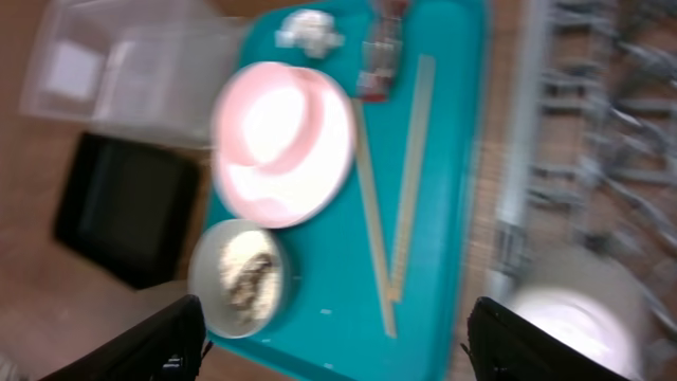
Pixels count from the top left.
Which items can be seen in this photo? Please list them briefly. Blue tray, pink dishes, two sticks, white cup with contents, crumpled white item, clear bin, black container, metal rack, white round object, gripper tips.
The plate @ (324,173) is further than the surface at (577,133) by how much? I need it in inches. 3.6in.
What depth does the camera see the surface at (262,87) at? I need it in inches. 15.4in.
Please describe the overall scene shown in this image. A blue tray rests on a brown surface and holds pink dishes, a pair of thin sticks, a pale cup with something inside and a crumpled white item. A clear bin and a black container are on the left, while a metallic rack-like structure and a white rounded object are on the right. The image is somewhat blurry, and two dark gripper tips are visible at the bottom.
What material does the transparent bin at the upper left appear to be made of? The bin appears to be made of clear plastic.
